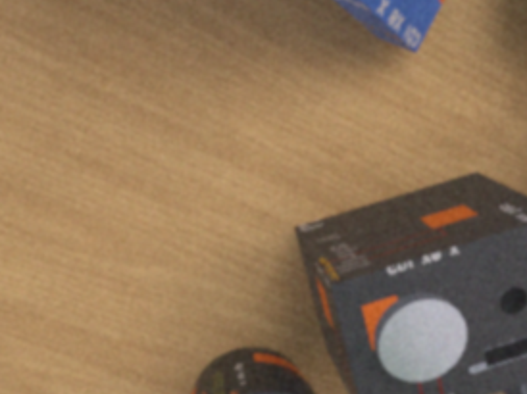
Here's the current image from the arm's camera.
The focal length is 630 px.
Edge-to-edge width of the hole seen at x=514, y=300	1.2 centimeters
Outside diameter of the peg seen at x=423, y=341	3.4 centimeters
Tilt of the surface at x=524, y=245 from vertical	90 degrees
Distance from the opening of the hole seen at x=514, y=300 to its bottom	0.8 centimeters
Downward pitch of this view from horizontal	73 degrees
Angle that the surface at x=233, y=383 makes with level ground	88 degrees
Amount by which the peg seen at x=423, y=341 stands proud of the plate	0.6 centimeters
